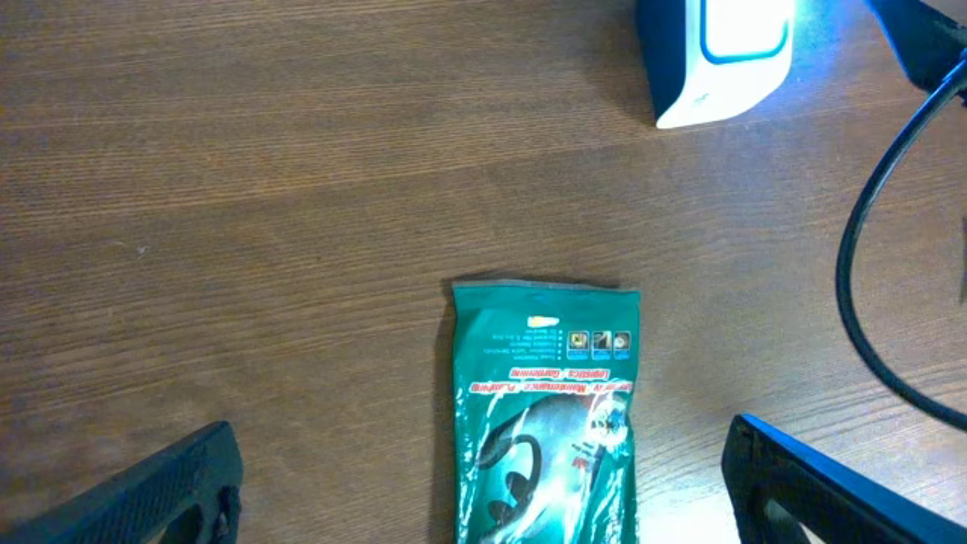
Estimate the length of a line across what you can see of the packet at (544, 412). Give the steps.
Actual size ≈ 12.4 cm
Edge pixels: (455, 412), (627, 412)
Size in the image = 627 − 455 = 172 px
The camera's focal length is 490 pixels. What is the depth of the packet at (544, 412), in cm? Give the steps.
Depth = focal length × actual size / size in the image = 490 × 12.4 / 172 = 35.3 cm
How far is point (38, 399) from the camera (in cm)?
28.4
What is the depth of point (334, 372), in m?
0.323
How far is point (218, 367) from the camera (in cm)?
30.7
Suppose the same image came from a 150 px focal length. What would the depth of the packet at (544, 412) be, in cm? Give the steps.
Depth = focal length × actual size / size in the image = 150 × 12.4 / 172 = 10.8 cm
